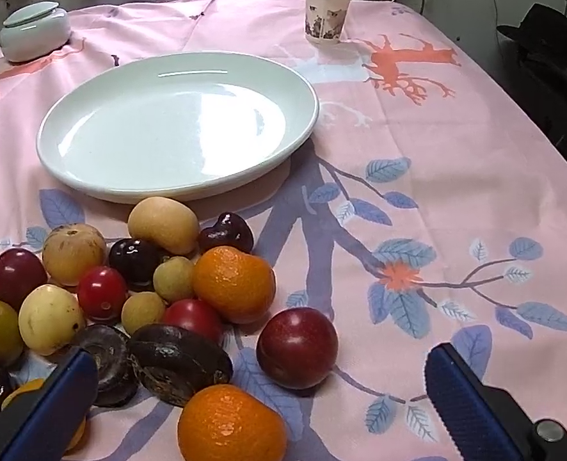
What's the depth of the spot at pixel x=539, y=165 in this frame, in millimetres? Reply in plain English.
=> From where the picture was taken, the spot at pixel x=539, y=165 is about 330 millimetres away.
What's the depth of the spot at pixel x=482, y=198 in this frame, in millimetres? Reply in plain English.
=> From where the picture was taken, the spot at pixel x=482, y=198 is about 294 millimetres away.
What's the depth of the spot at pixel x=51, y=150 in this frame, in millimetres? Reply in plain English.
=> From where the picture was taken, the spot at pixel x=51, y=150 is about 291 millimetres away.
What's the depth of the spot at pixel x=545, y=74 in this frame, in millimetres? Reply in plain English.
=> From where the picture was taken, the spot at pixel x=545, y=74 is about 945 millimetres away.
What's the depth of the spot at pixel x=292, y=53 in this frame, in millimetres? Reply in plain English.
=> From where the picture was taken, the spot at pixel x=292, y=53 is about 502 millimetres away.
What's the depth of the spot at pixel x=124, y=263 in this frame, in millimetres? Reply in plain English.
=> From where the picture was taken, the spot at pixel x=124, y=263 is about 214 millimetres away.
